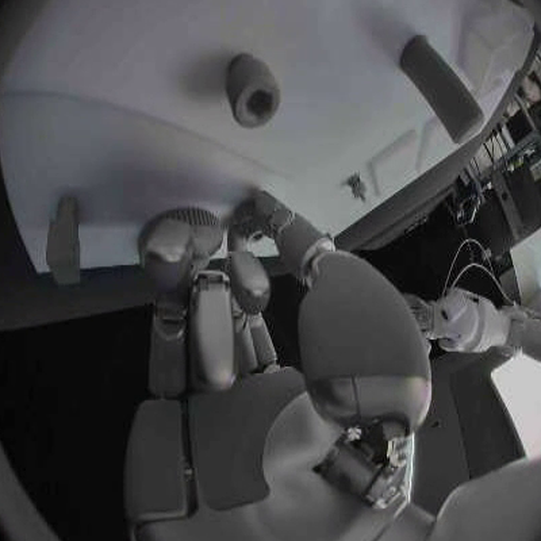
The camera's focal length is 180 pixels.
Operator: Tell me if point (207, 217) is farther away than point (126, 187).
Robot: yep
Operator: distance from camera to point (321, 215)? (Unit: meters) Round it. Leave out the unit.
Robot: 0.21
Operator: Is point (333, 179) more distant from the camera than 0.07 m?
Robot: yep
